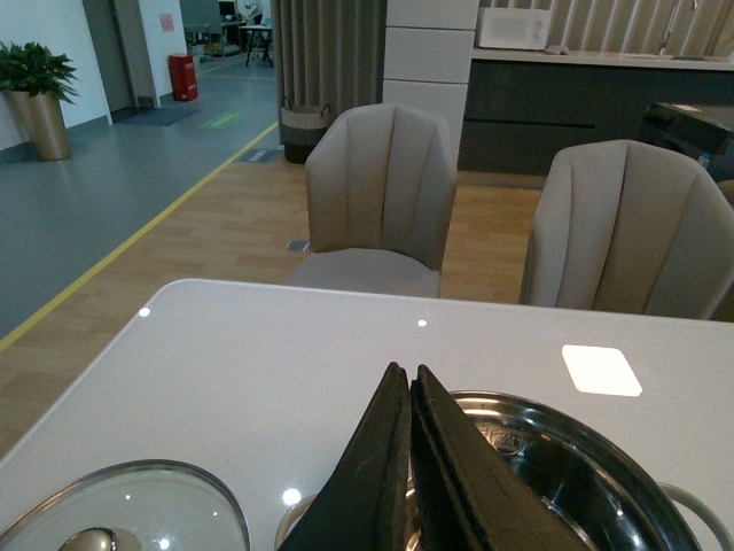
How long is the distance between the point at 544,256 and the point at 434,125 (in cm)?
54.5

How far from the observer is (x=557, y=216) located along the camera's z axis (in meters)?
1.087

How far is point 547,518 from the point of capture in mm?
61

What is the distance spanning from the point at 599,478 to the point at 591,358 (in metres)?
0.349

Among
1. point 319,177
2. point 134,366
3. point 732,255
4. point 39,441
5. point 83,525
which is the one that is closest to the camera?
point 83,525

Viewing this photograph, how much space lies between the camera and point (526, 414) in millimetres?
380

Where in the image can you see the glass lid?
[149,498]

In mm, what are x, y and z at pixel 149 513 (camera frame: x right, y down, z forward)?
(-210, 225, 441)

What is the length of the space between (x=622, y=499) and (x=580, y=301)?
3.087ft

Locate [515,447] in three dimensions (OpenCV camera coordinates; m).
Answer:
(0.126, 0.139, 0.384)

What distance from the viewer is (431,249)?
1446 mm

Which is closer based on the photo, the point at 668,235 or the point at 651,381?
the point at 651,381

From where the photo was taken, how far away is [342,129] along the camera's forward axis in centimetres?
142.8

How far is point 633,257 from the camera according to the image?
1.143 metres

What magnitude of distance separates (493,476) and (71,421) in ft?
2.012

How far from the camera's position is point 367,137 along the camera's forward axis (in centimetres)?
144.5

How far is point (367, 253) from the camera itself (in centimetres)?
156.0
